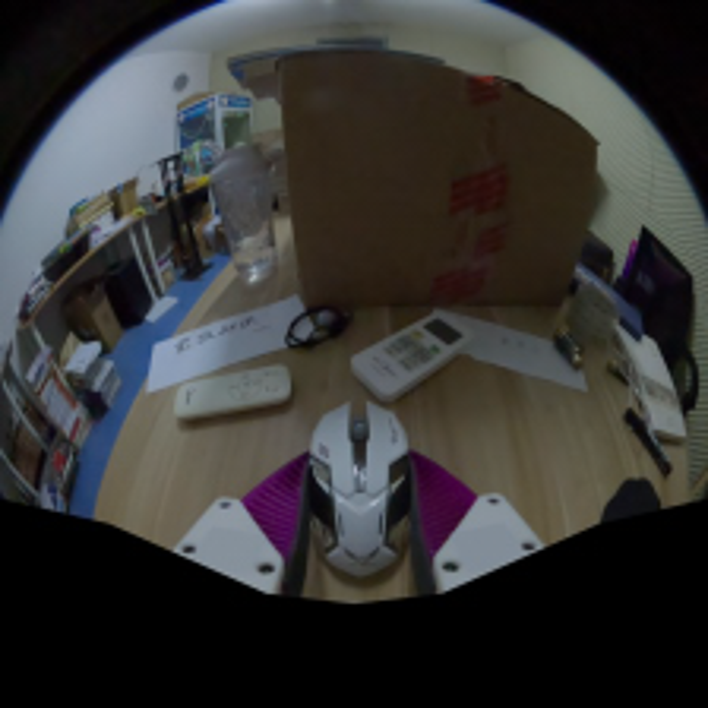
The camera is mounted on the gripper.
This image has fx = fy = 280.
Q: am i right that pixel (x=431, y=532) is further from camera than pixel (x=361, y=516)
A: No.
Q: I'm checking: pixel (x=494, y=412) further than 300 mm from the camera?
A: No.
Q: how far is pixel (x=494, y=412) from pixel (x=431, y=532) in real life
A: My estimate is 182 mm.
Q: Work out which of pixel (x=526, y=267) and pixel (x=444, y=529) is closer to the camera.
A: Pixel (x=444, y=529) is the nearer one.
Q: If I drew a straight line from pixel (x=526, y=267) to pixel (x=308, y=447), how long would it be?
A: approx 338 mm
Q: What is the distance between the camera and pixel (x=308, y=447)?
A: Estimated at 210 mm.
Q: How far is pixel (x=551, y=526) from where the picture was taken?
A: 139 mm from the camera.
